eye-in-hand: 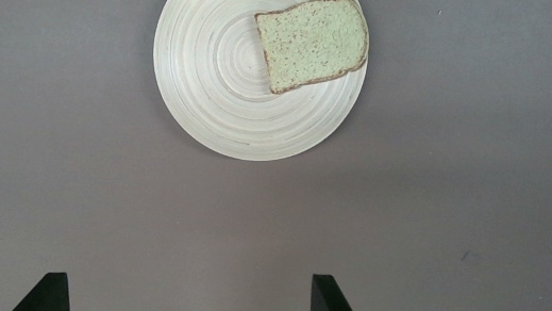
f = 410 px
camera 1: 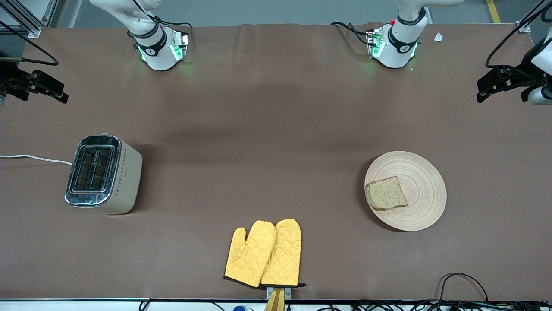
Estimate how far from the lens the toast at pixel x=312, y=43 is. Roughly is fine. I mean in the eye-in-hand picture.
57 cm
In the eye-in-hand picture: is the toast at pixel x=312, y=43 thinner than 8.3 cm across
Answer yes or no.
no
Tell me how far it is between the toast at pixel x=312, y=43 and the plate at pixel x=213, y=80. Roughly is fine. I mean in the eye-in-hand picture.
15 cm
